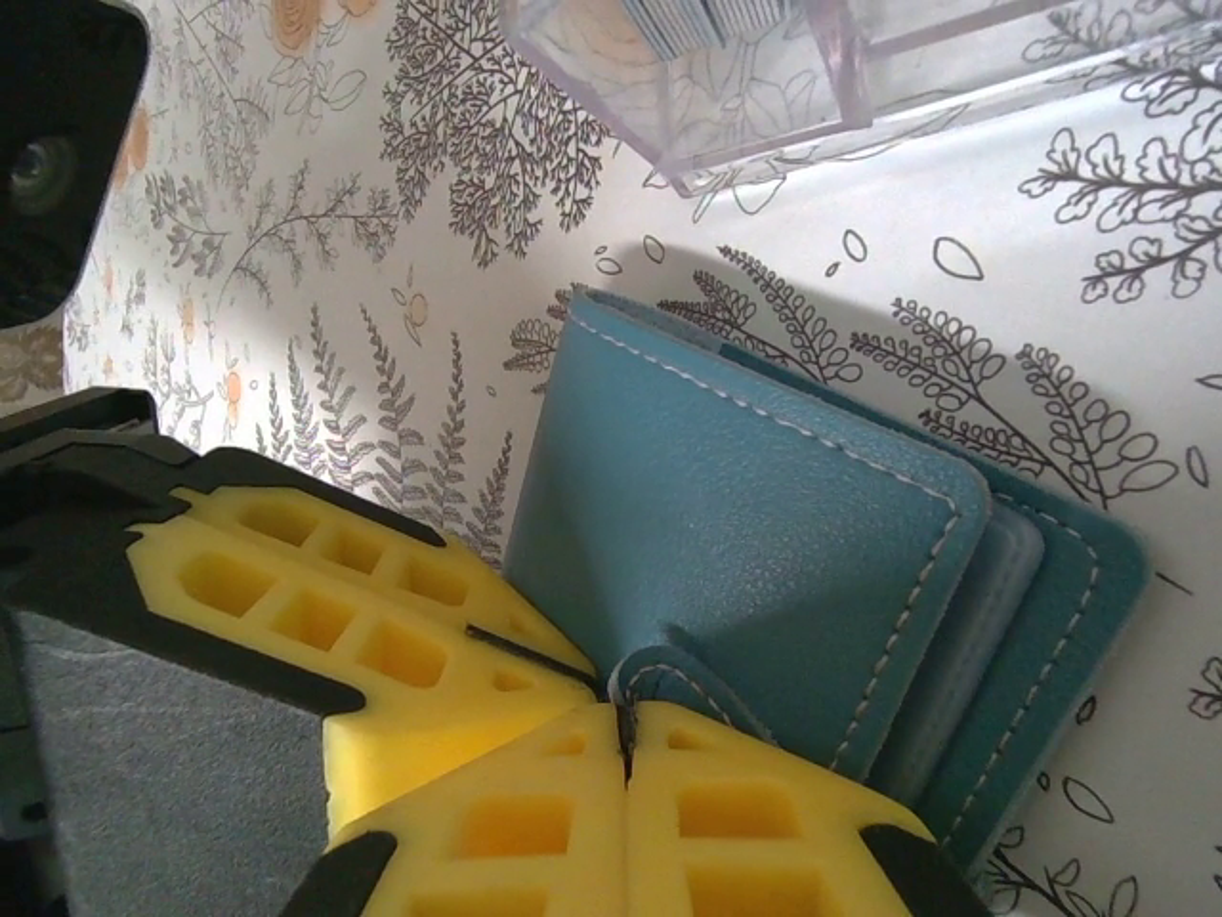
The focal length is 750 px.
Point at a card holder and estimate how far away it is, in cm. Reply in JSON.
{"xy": [736, 533], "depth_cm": 9.2}
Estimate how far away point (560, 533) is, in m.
0.114
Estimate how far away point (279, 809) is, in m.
0.081
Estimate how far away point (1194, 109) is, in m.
0.070
